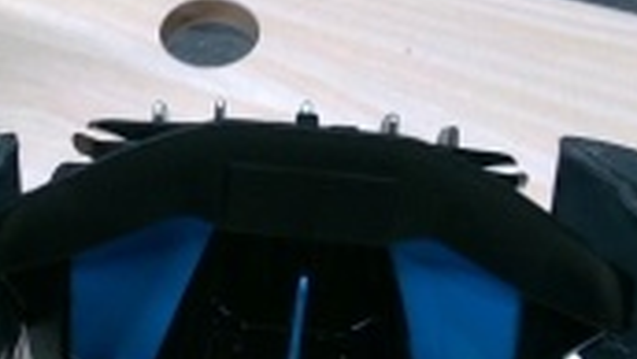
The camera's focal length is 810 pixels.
Of the point at (453, 31) and the point at (105, 286), the camera is closer to the point at (105, 286).
The distance from the point at (453, 31) to the point at (72, 123) is 0.191 m.
The distance between the camera and the point at (290, 27) comes out to 0.399 m.
Of the pair the point at (72, 123) and the point at (75, 283), the one farther out is the point at (72, 123).
From where the picture was taken, the point at (438, 297) is about 0.084 m away.
